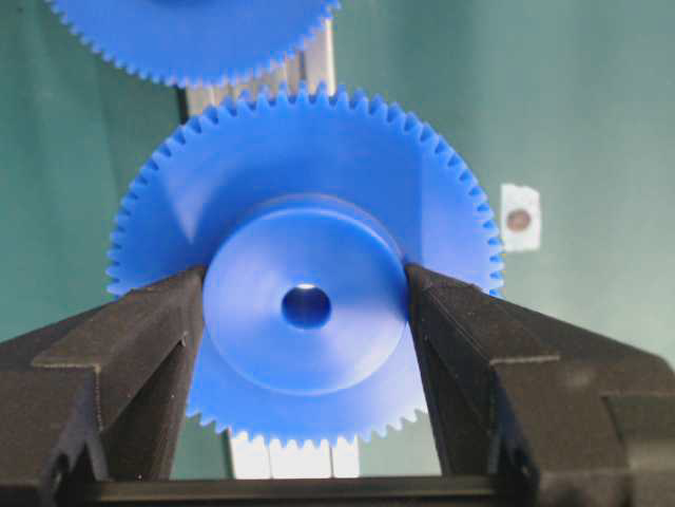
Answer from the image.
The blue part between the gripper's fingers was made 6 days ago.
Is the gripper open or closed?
Partly open, around the hub

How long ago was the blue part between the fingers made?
6 days ago

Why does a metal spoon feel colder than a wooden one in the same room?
Metal conducts heat away from your hand faster than wood does.

Find the real distance, not the image one, between pixel (598, 457) and the point near (307, 211).
Approx. 0.089 m.

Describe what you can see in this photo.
Two dark gripper fingers reach in from the bottom corners, on either side of the raised round hub of a blue toothed wheel with a hole in its middle. Part of another blue toothed wheel shows at the top left, and a silvery metal strip runs behind them. The background is a green surface with a small white patch that has a brownish spot on it.

